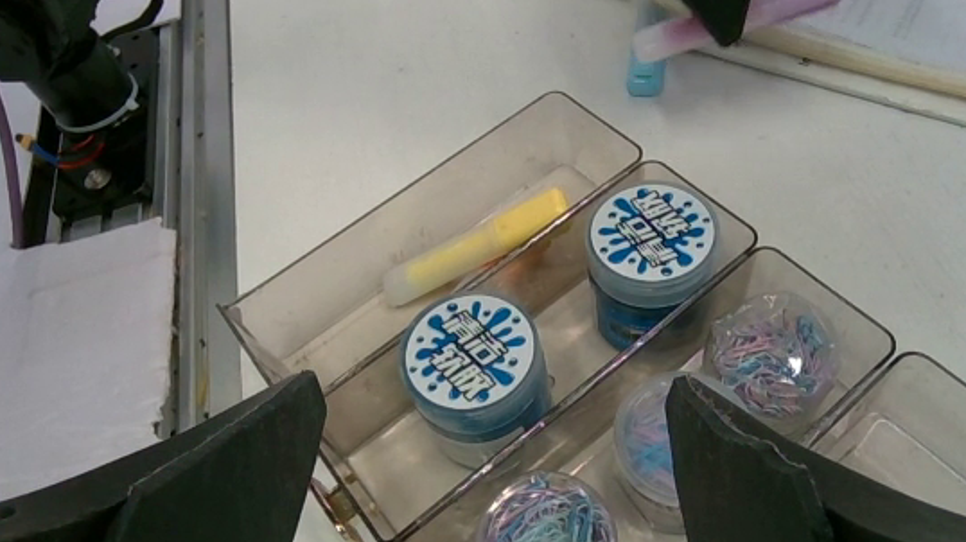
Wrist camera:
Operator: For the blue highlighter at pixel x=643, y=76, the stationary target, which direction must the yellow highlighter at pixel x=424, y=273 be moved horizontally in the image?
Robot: right
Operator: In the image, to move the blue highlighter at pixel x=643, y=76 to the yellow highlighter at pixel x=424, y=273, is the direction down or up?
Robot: down
